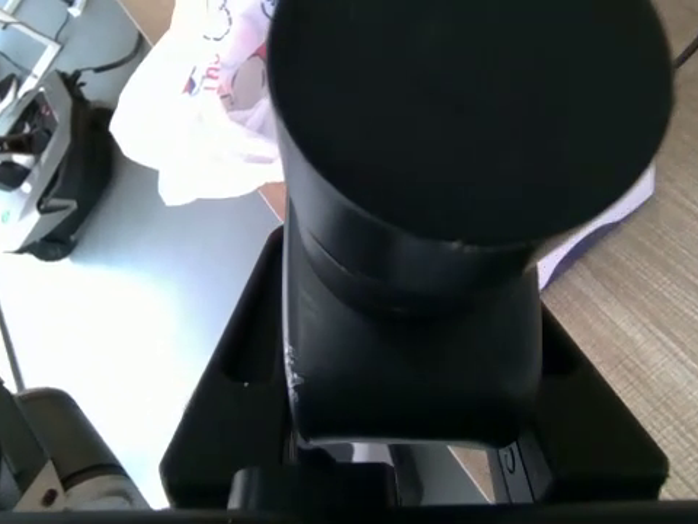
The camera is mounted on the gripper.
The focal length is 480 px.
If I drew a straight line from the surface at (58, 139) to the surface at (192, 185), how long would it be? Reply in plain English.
~152 cm
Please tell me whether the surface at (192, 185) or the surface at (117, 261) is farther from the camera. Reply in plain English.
The surface at (117, 261), I'd say.
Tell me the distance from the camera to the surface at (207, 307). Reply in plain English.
139 cm from the camera.
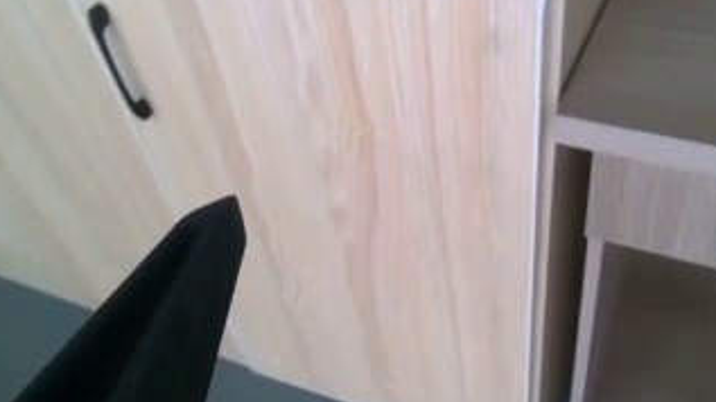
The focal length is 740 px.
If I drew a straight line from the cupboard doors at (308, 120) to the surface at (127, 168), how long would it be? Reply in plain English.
~27 cm
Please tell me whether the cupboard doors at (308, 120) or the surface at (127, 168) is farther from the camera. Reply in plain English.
The surface at (127, 168), I'd say.
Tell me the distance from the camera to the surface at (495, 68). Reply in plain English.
51 cm from the camera.
